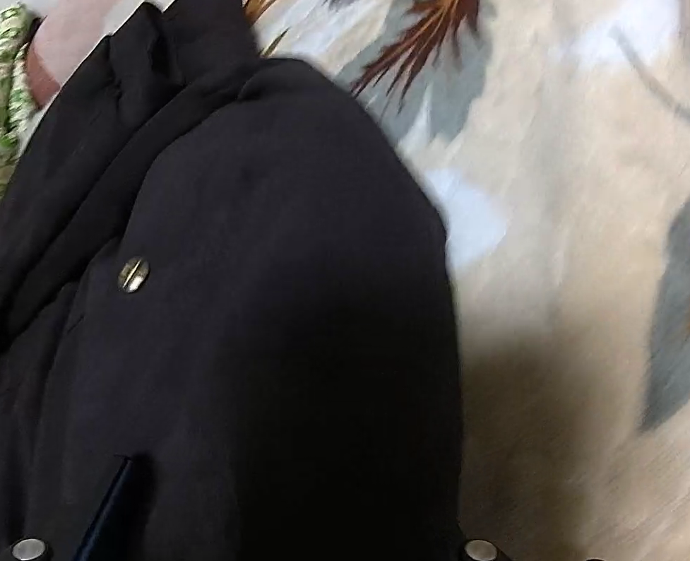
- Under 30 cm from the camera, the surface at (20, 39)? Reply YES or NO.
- NO
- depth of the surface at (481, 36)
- 16.4 cm
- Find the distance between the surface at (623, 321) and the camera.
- 9.4 cm
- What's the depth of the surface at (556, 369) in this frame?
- 10.2 cm
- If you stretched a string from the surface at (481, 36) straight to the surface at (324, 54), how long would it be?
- 12.1 cm
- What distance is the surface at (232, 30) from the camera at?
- 28.0 cm
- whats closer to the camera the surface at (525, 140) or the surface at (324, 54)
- The surface at (525, 140)
